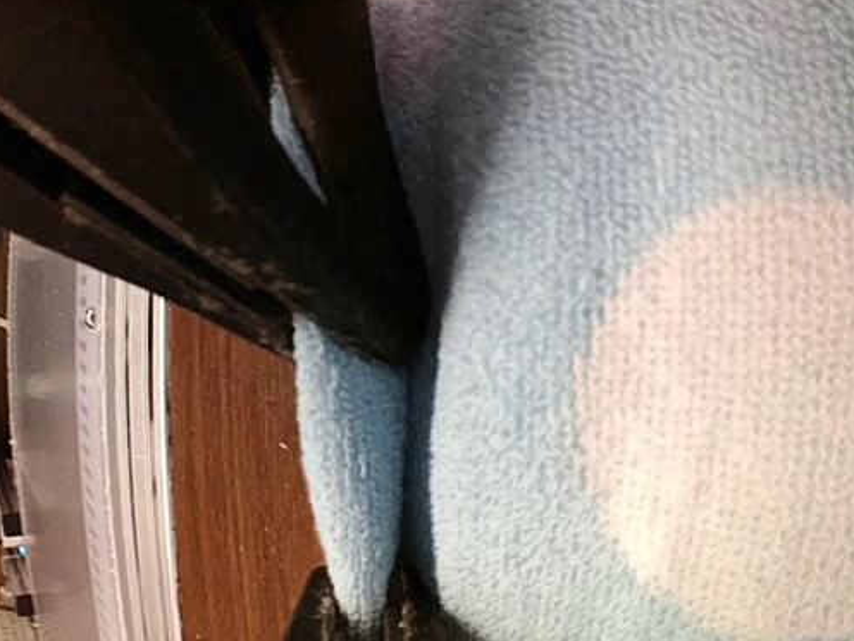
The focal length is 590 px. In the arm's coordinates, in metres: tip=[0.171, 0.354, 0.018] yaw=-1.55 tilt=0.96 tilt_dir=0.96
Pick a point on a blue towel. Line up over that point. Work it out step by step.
Blue towel: pixel (620, 217)
Spot straight below the gripper: (365, 592)
Gap right in the image ≈ 0.046 m
Gap up in the image ≈ 0.058 m
Image right, in the arm's axes = (cos(yaw), sin(yaw)) = (cos(-1.55), sin(-1.55)) = (0.021, -1.000)
Image up, in the arm's axes = (-sin(yaw), cos(yaw)) = (1.000, 0.021)
Move = gap right × image right + gap up × image up = 0.046 × (0.021, -1.000) + 0.058 × (1.000, 0.021) = (0.059, -0.045) m
New position = tip + move = (0.171, 0.354) + (0.059, -0.045) = (0.230, 0.309) m
Length of the move = √(0.059² + (-0.045)²) = 0.074 m
Already lined up (within 0.02 m)? 0.074 ≥ 0.02, so no
